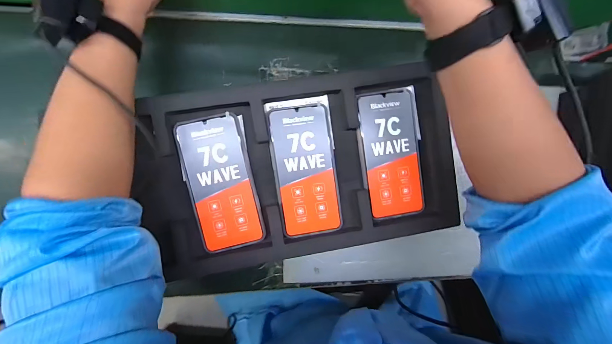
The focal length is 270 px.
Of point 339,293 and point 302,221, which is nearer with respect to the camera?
point 302,221

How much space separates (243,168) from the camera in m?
0.337

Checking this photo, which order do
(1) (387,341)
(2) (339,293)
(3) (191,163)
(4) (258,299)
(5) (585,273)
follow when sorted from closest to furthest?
(5) (585,273) < (1) (387,341) < (3) (191,163) < (2) (339,293) < (4) (258,299)

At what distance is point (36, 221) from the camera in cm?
19.9

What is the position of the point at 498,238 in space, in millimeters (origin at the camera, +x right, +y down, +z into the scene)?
(172, 59, 241)

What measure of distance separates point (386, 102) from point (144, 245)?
1.028 feet

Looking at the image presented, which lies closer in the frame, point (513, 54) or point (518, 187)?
point (513, 54)

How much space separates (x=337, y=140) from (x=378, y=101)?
73 mm

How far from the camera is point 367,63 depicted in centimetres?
39.7

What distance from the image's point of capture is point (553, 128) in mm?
227

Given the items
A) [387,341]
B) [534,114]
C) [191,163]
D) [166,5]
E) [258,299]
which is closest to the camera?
[534,114]

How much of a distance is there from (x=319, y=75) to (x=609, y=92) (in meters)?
0.422

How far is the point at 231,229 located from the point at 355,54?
303 millimetres

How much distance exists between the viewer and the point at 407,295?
0.505 m

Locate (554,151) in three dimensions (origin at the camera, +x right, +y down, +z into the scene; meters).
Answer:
(0.209, -0.017, 0.227)

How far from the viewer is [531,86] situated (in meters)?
0.223

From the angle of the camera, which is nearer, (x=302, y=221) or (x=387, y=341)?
(x=387, y=341)

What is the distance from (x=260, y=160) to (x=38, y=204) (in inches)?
8.07

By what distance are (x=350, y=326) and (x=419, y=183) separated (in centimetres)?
19.7

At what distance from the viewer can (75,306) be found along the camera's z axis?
18.6cm

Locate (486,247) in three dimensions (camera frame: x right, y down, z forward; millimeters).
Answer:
(167, 70, 250)

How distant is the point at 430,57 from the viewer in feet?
0.822

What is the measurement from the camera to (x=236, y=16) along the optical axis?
388 millimetres
